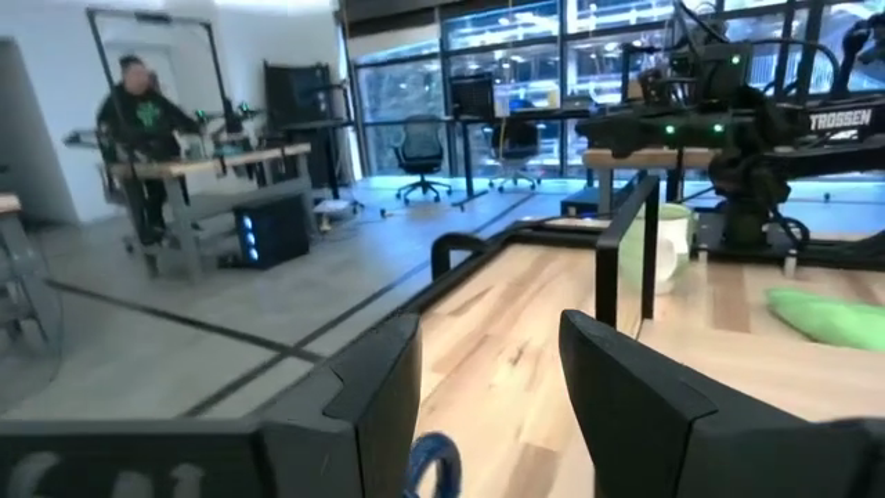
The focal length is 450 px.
1. How far left or right should I steer the arm to line up with the black rail seen at x=646, y=194?
[A] left by 0.13 meters
[B] right by 0.13 meters
[B] right by 0.13 meters
2. What is the depth value of the black rail seen at x=646, y=194?
[A] 0.32 meters
[B] 0.63 meters
[C] 2.44 meters
[D] 1.24 meters
[A] 0.32 meters
